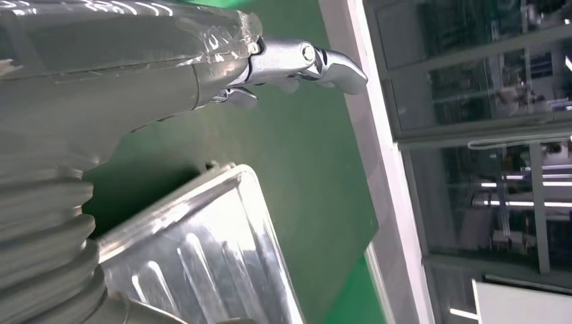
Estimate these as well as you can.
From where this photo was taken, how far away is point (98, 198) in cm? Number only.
30.3
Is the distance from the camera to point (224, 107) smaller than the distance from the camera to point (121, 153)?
no
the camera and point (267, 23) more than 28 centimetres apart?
yes
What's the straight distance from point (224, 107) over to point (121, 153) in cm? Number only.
16.1
